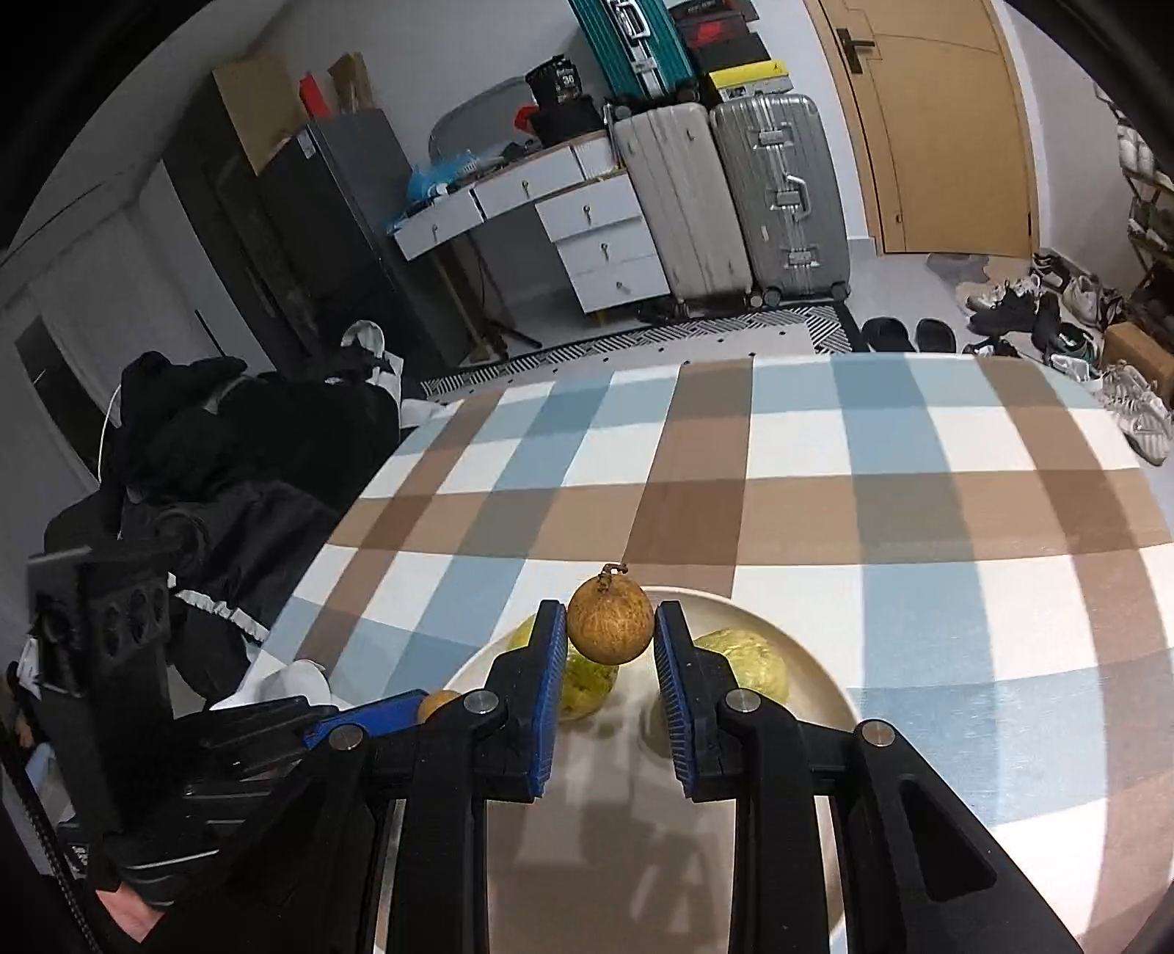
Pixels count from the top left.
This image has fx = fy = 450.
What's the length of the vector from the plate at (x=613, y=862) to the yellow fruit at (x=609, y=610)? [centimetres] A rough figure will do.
about 12 cm
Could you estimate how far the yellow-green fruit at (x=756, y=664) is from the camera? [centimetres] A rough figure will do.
about 14 cm
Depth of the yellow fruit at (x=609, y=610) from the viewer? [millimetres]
about 115 mm
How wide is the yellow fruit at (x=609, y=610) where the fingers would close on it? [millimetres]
about 24 mm
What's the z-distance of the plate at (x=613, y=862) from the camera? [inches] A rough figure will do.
about 5 in
